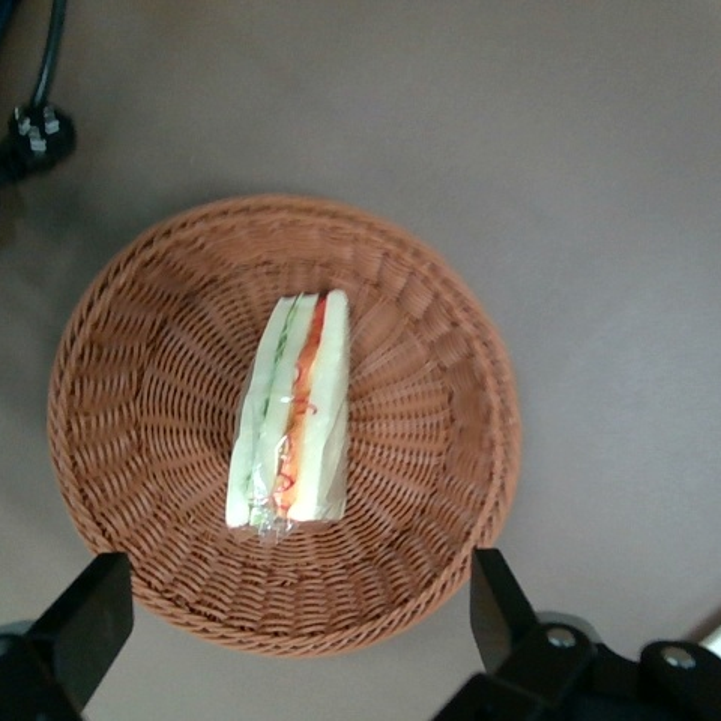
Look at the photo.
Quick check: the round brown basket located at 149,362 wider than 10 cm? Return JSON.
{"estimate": true}
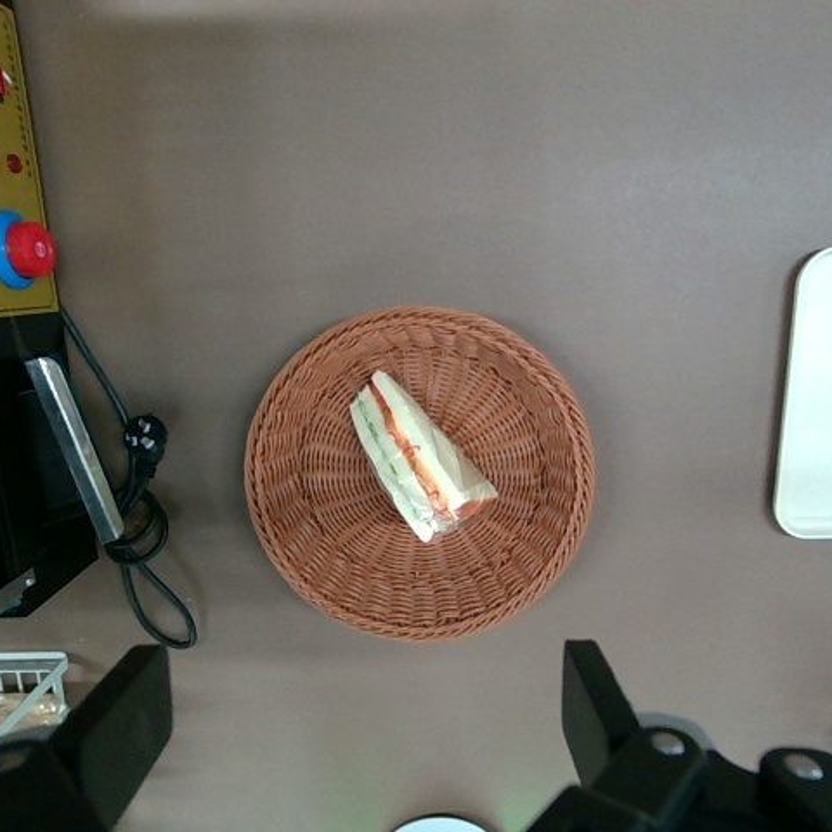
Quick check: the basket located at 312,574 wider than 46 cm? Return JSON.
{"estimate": false}
